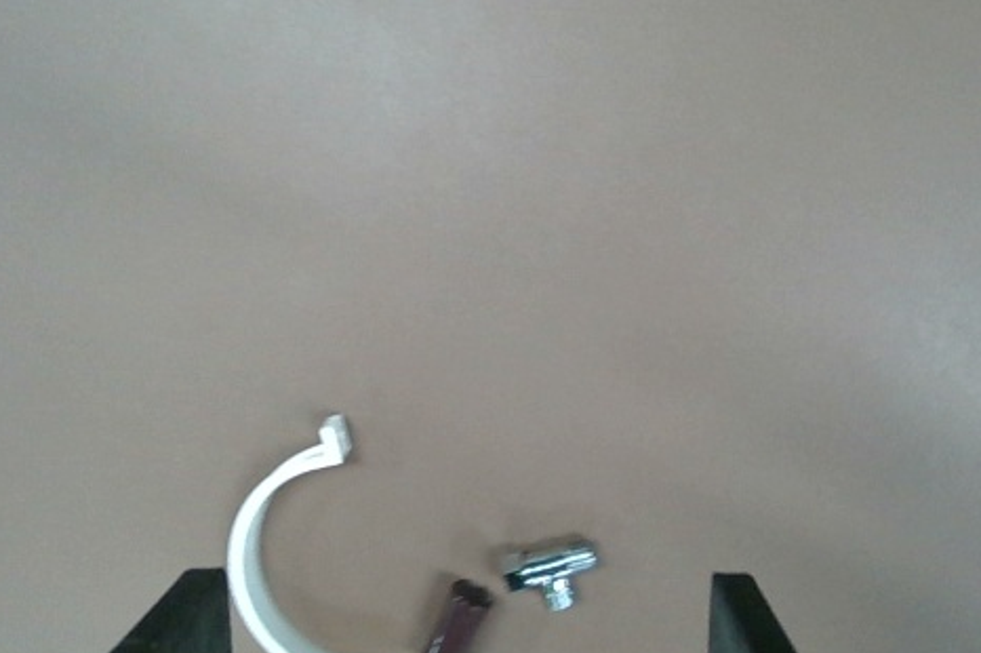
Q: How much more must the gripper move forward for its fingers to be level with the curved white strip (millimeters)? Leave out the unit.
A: 366
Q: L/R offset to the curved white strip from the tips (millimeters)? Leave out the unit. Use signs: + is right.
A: -150
